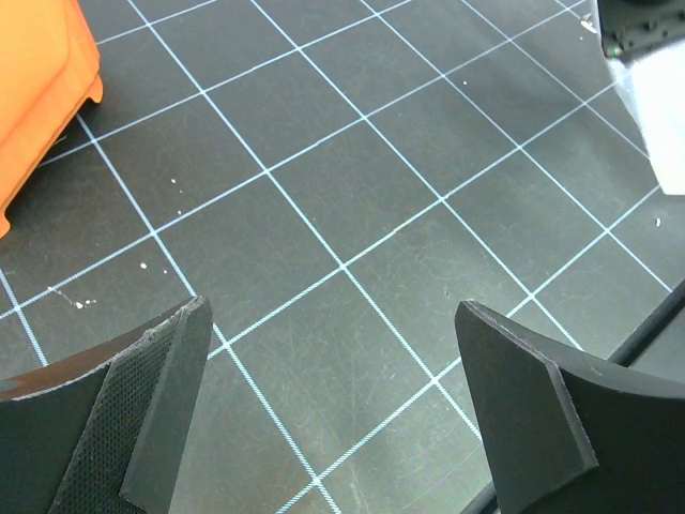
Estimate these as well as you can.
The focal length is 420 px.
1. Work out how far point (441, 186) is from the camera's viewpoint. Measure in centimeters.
37.0
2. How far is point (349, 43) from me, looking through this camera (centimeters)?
43.5
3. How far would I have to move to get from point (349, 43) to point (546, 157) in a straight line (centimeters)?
23.0
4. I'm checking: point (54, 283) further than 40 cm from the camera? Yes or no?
no
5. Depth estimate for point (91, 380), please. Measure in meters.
0.079
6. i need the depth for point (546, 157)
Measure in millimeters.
396
